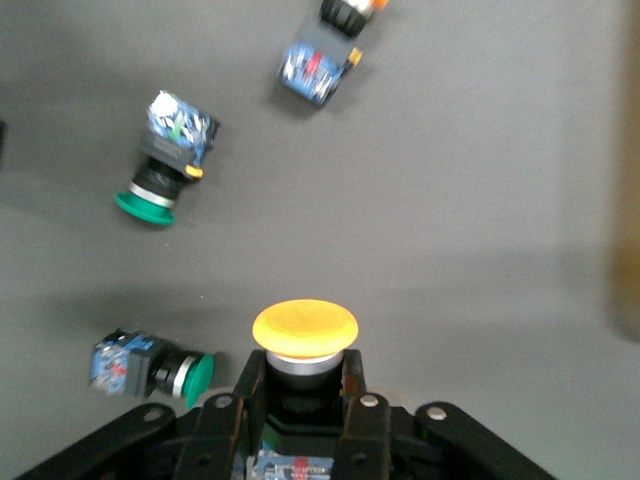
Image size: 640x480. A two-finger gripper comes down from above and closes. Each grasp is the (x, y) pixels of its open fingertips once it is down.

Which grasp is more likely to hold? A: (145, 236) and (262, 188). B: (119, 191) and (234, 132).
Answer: B

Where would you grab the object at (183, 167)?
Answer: [[135, 141], [218, 181]]

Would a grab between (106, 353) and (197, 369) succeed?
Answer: No

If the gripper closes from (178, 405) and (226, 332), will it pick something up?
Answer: Yes

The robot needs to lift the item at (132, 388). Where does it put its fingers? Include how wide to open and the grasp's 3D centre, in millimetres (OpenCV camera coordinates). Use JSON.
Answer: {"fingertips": [[157, 394], [162, 327]], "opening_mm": 55, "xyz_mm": [-122, 90, 287]}

